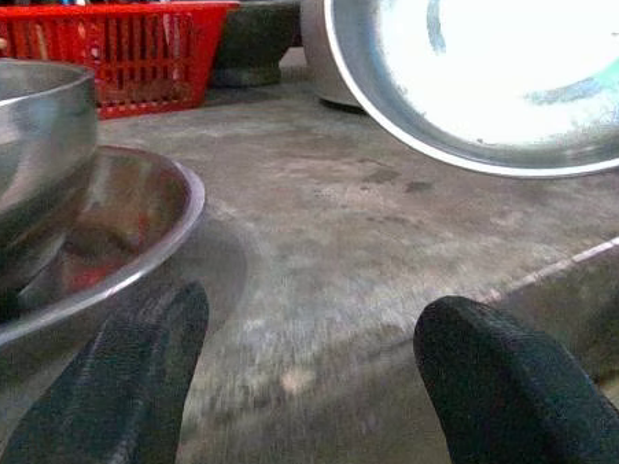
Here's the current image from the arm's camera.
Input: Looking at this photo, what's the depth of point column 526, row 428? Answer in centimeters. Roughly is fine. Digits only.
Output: 7
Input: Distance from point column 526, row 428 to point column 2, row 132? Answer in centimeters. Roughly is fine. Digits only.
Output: 11
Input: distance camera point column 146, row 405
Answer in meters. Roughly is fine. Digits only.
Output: 0.06
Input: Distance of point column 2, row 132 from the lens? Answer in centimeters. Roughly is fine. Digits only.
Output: 11
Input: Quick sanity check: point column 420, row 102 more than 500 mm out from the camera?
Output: no
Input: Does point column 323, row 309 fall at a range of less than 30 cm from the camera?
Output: yes
